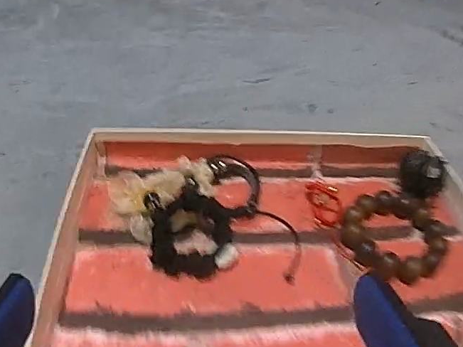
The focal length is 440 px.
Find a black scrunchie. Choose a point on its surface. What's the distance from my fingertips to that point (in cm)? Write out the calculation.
Where the fingertips would meet: at (191, 265), depth: about 13.1 cm
Black scrunchie: at (212, 219), depth: about 32.5 cm
Ahead = object depth - fingertip depth = 32.5 - 13.1 = 19.4 cm
Right of the fingertips: about 1.5 cm
Down from the fingertips: about 1.6 cm
Distance = sqrt(ahead^2 + right^2 + down^2) = sqrt(19.4^2 + 1.5^2 + 1.6^2) = 19.5 cm
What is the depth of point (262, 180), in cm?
39.2
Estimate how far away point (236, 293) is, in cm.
28.9
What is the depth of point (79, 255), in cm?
31.4
